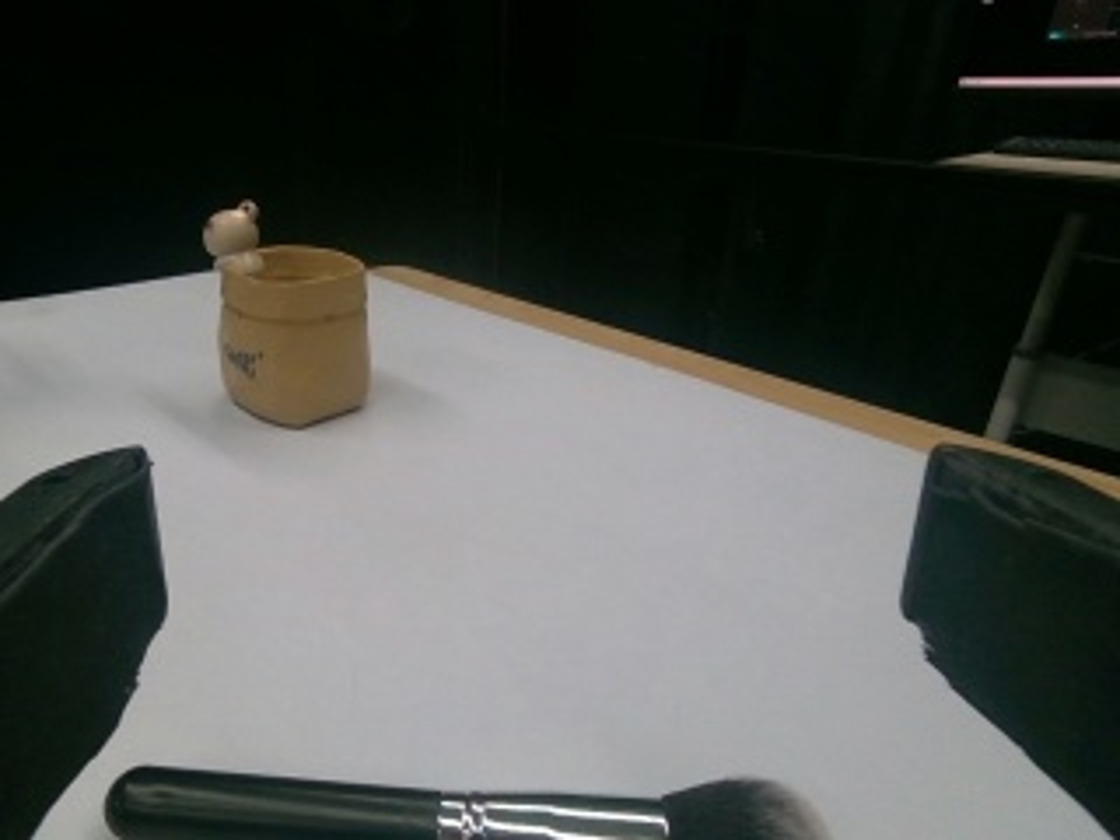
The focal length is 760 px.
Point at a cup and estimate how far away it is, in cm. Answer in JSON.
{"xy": [295, 330], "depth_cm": 37.1}
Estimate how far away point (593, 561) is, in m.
0.293
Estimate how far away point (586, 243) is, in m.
1.553
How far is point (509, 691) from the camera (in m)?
0.229
